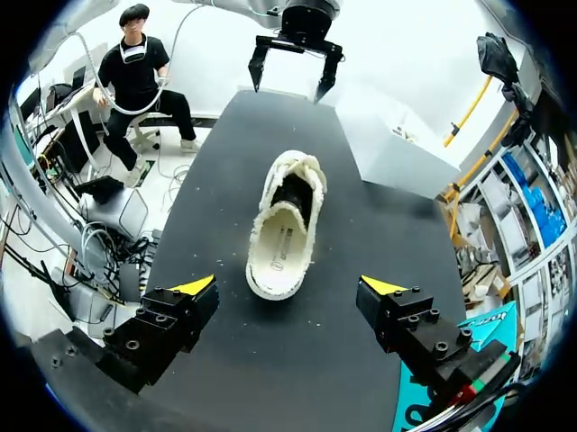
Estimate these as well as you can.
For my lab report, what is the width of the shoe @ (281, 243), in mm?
71

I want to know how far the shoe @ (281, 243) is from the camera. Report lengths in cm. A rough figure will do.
26

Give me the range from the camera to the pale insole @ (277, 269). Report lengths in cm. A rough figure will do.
23

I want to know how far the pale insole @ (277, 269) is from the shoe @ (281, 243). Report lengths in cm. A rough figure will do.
4

